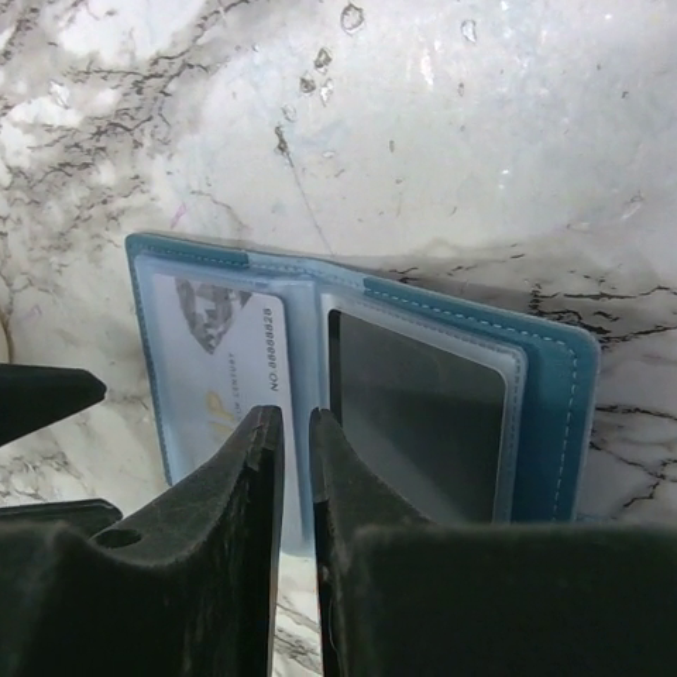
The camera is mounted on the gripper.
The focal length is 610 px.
Input: With the camera held level facing south, which way from centre lies the white VIP credit card near <219, 342>, east or west?
(A) east
(B) west
Output: A
Input: To set a cup down right next to the white VIP credit card near <219, 342>, which side of the image should it go on, right or left?
(A) right
(B) left
Output: B
